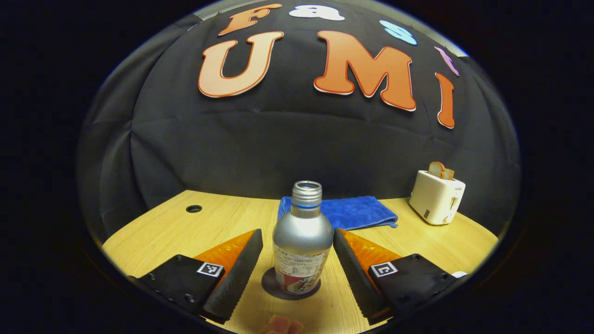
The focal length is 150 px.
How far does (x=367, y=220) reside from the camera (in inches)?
11.16

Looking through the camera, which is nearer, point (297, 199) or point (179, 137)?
point (297, 199)

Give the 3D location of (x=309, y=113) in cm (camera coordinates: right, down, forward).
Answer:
(2.8, -14.3, 31.3)

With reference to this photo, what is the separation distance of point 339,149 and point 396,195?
298mm

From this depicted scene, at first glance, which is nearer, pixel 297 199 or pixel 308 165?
pixel 297 199

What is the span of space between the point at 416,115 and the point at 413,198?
29.8 cm

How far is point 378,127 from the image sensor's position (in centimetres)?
32.9

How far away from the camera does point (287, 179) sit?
375mm

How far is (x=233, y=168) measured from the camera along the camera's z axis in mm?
362

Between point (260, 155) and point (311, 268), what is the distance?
0.987 ft

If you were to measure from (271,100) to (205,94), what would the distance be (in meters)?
0.19

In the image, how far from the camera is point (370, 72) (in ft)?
0.86

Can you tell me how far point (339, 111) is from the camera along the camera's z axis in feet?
1.02

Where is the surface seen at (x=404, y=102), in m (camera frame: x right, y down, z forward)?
(0.303, -0.216, 0.294)

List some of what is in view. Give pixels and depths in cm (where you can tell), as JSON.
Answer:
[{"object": "toaster", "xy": [436, 196]}, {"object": "bottle", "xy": [302, 241], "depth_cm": 9.8}, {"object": "dark coaster", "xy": [270, 285]}, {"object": "blue cloth", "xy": [352, 211], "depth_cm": 31.6}]

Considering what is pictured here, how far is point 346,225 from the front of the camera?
276 millimetres

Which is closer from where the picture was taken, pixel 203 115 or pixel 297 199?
pixel 297 199

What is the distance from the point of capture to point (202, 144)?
1.094 feet
